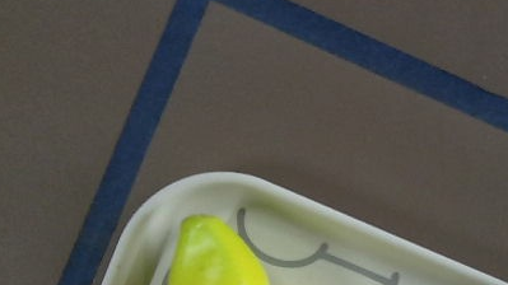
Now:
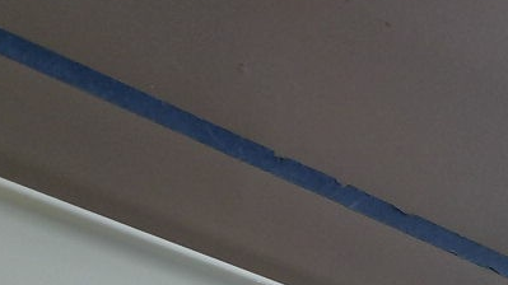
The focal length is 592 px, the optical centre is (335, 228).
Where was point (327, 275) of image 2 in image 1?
out of view
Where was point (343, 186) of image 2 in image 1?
out of view
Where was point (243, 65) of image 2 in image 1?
out of view
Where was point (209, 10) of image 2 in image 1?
out of view
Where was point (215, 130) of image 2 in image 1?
out of view
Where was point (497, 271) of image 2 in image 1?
out of view
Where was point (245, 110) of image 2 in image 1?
out of view
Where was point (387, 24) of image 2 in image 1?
out of view
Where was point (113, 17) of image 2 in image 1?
out of view
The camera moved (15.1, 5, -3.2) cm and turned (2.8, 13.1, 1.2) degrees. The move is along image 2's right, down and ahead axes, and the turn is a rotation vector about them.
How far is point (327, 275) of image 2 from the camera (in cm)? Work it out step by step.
Same point in image 1: out of view, so can't triangulate
Depth ≈ 27.0 cm
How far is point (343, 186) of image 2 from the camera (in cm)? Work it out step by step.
Same point in image 1: out of view, so can't triangulate
Depth ≈ 27.2 cm
